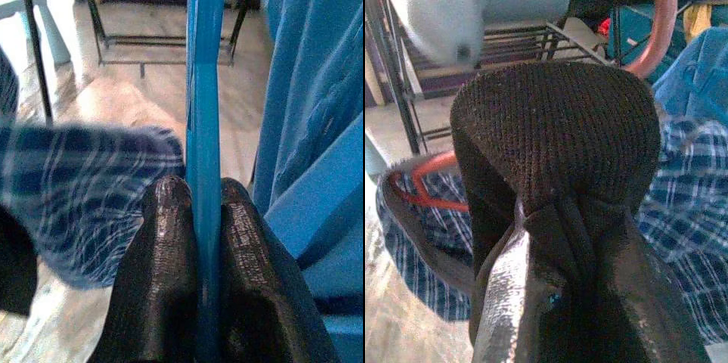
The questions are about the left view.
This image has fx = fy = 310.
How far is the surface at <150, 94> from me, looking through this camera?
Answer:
It's about 103.7 centimetres away.
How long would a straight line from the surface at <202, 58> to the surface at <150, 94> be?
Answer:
Estimated: 98.4 centimetres.
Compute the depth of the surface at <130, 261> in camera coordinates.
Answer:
It's 6.4 centimetres away.
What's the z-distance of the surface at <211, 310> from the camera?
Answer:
Close to 6.6 centimetres.
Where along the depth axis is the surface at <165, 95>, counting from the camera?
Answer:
I'd say 103.8 centimetres.
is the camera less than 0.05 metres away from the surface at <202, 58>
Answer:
No.
